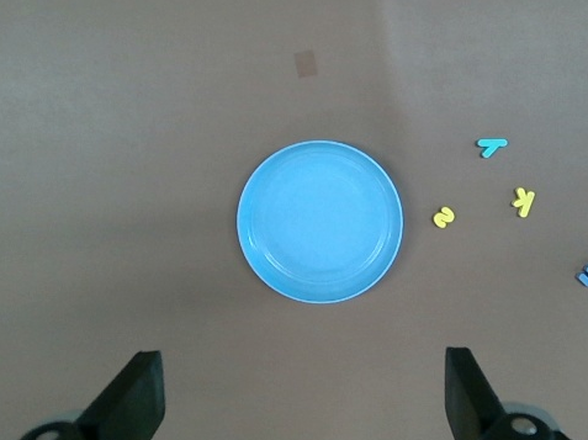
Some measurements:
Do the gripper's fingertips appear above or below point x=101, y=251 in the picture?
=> Below
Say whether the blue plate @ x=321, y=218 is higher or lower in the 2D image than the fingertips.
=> Higher
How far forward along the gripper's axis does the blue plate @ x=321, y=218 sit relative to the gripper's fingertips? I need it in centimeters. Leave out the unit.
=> 42.3
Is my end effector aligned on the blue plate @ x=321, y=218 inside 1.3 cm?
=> No
